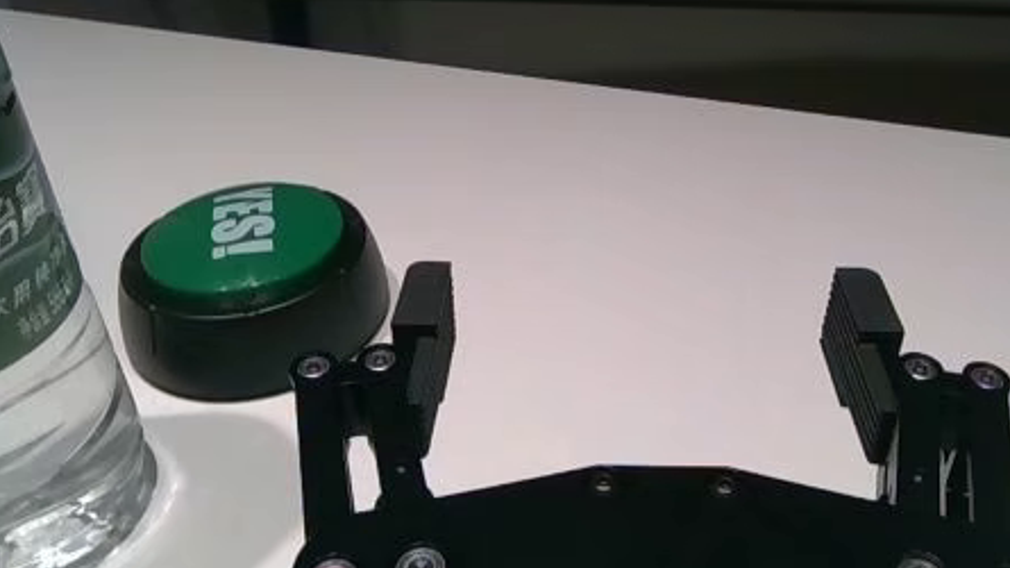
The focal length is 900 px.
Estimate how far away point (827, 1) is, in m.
0.66
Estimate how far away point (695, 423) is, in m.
0.28
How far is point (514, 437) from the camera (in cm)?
27.9
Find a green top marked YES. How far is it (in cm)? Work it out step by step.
Position in the image: (255, 276)
Endpoints: (143, 243), (340, 237)
Size in pixels = √((340 - 143)² + (243 - 237)²) = 197 px
Real size ≈ 6.6 cm
Distance from the camera = focal length · real size / size in pixels = 900 · 6.6 / 197 = 30.2 cm
